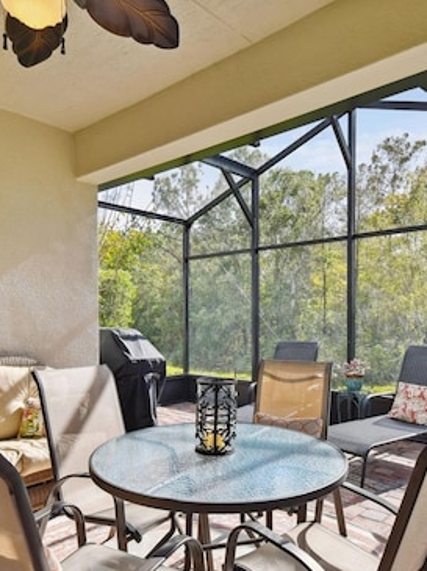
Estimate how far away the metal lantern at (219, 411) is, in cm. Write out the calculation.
Edges: (217, 377), (214, 455)
Real size ~ 35.6 cm
Apparent size = sqrt((217 - 214)**2 + (455 - 377)**2) = 78 px
Focal length ~ 470 px
Depth = focal length * real size / apparent size = 470 * 35.6 / 78 = 214.5 cm
